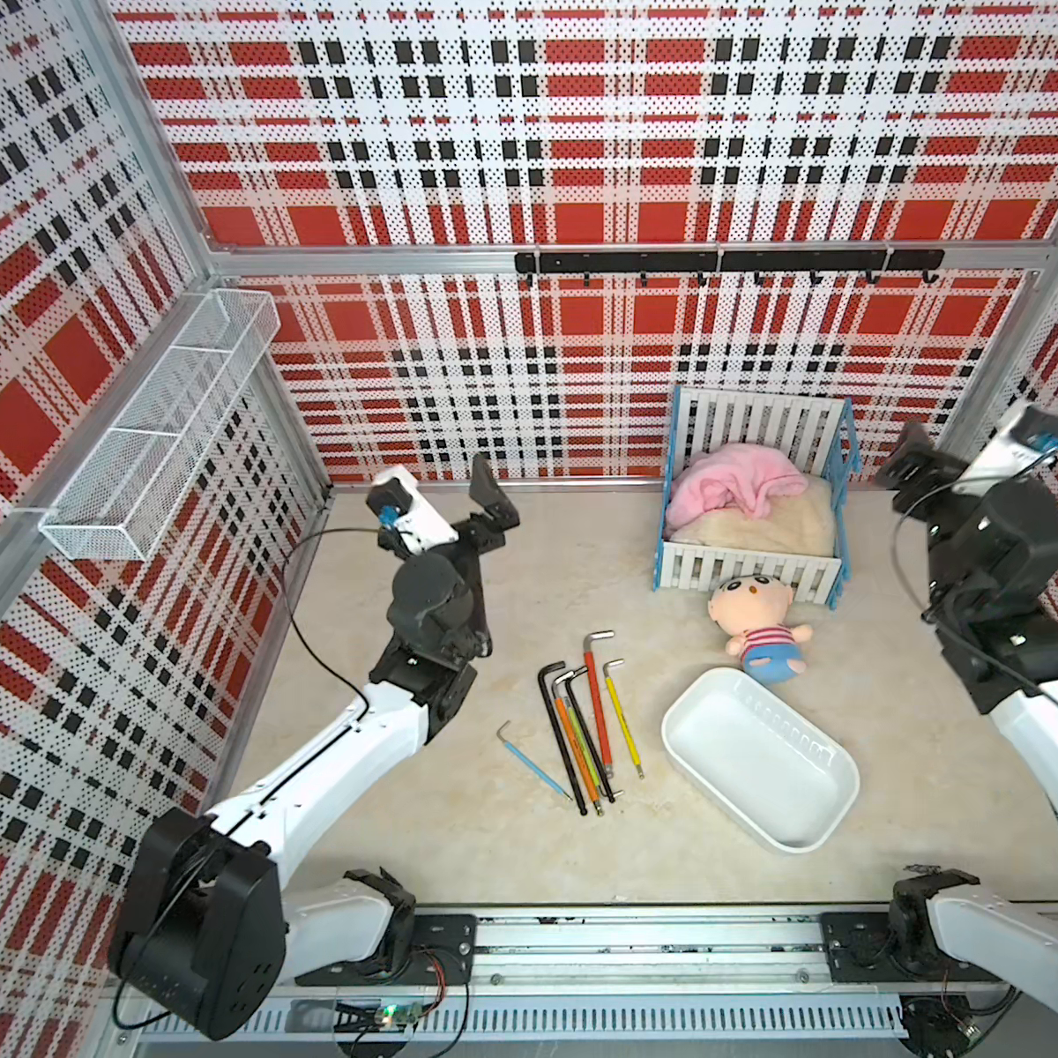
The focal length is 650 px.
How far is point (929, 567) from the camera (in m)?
0.581
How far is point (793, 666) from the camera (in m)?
0.921
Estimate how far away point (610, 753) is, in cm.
90.0
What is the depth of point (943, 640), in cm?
54.5
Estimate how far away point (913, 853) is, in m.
0.818
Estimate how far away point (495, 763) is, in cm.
90.3
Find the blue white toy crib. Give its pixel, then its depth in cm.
(751, 497), 101.3 cm
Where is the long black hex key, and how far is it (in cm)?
(541, 676), 97.3 cm
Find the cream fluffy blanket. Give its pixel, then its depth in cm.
(801, 520), 106.3 cm
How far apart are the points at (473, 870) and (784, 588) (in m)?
0.594
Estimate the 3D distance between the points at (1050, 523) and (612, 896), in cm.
62.9
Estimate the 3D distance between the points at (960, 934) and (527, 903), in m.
0.472
